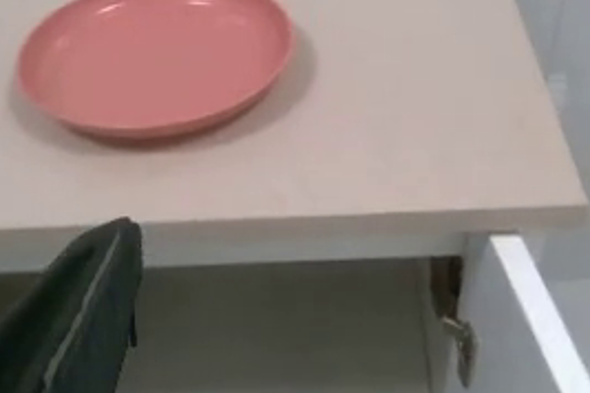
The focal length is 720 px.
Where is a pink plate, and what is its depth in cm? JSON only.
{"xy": [157, 56], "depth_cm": 45.3}
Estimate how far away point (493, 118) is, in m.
0.426
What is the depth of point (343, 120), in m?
0.428
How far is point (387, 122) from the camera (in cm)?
42.6
